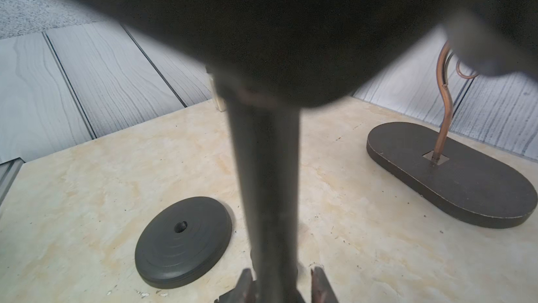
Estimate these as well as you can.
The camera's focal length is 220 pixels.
Ignoring sideways offset, the base disc at (182, 243) is ahead of the fingertips along the approach axis by 11.5 centimeters.
I need to move sideways to line up with the base disc at (182, 243), and the move is 11.8 centimeters left.
